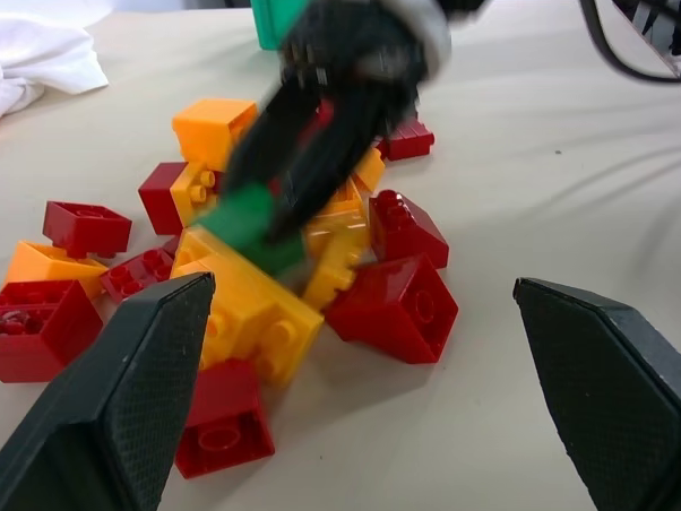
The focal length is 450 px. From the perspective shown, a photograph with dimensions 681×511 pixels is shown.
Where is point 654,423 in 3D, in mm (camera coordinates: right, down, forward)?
(44, 23, 62)

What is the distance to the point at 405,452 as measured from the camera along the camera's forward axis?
152 millimetres

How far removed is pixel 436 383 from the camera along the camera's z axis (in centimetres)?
17.3

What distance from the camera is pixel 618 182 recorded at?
27.1 cm

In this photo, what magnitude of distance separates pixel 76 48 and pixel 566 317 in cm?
57.6

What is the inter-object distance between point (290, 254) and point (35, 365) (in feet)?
0.36

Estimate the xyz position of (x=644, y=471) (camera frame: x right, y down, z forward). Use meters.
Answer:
(0.044, 0.031, 0.063)

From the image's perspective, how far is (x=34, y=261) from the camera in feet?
0.66

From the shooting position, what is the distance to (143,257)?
20.6 cm

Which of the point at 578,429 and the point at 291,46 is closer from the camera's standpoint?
the point at 578,429

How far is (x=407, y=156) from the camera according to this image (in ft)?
0.99

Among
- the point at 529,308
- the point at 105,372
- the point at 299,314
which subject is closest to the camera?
the point at 105,372

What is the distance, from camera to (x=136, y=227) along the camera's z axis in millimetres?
270

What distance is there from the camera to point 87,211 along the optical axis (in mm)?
239

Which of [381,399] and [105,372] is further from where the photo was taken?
[381,399]

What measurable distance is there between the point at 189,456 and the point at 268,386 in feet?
0.15

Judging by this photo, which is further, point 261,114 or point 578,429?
point 261,114

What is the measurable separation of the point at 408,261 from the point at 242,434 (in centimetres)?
9.0

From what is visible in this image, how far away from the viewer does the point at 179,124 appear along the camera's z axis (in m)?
0.23

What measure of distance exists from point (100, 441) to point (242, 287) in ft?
0.33

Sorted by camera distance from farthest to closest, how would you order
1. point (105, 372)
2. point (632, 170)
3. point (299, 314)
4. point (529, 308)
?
1. point (632, 170)
2. point (299, 314)
3. point (529, 308)
4. point (105, 372)

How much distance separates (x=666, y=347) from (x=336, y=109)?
135mm

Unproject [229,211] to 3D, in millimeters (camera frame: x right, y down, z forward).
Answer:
(-46, -18, 184)
